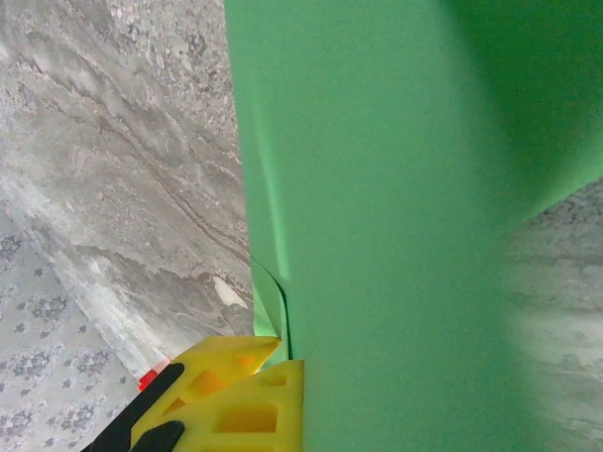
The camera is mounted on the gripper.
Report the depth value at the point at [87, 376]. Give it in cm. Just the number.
61.5

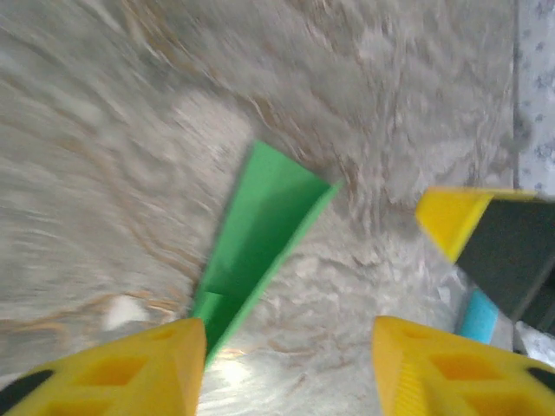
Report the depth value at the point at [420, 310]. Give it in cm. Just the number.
37.2

